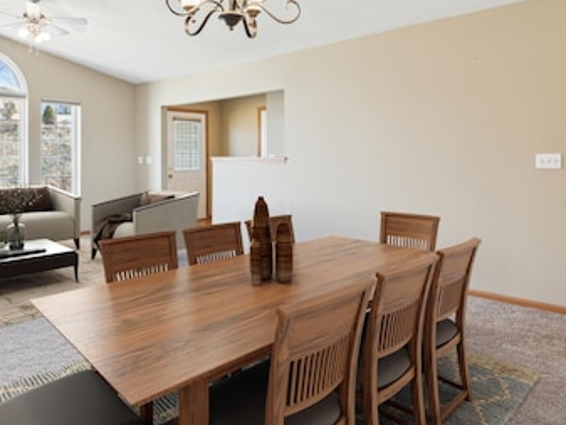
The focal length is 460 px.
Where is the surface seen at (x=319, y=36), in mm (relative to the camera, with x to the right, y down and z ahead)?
(364, -1806, 4573)

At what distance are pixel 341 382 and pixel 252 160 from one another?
4.25 metres

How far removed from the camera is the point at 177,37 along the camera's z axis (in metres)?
5.00

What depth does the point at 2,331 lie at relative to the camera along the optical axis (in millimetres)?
3131

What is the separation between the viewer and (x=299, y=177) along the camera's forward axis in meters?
5.20

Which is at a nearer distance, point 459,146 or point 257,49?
point 459,146

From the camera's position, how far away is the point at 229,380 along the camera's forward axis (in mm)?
1745

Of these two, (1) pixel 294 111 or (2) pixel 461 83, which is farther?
(1) pixel 294 111

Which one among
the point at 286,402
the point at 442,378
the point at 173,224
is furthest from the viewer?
the point at 173,224

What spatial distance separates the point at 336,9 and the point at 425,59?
908mm

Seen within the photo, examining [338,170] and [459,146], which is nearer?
[459,146]

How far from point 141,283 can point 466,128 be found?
3071 millimetres

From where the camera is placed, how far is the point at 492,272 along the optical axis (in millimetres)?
4018

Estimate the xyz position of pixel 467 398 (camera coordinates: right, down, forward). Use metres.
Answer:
(0.88, 0.89, 2.46)

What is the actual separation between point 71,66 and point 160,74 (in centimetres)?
136

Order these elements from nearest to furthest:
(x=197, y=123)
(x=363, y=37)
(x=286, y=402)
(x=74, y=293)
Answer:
(x=286, y=402) < (x=74, y=293) < (x=363, y=37) < (x=197, y=123)

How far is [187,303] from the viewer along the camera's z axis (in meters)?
1.78

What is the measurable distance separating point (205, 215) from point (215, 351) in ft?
22.7

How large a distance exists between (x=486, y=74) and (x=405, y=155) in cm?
95

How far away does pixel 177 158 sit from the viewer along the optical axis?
7652 millimetres

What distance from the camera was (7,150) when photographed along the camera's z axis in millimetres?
6093

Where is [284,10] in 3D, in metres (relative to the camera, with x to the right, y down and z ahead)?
(0.01, -1.85, 4.06)

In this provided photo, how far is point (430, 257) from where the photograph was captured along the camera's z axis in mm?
1887
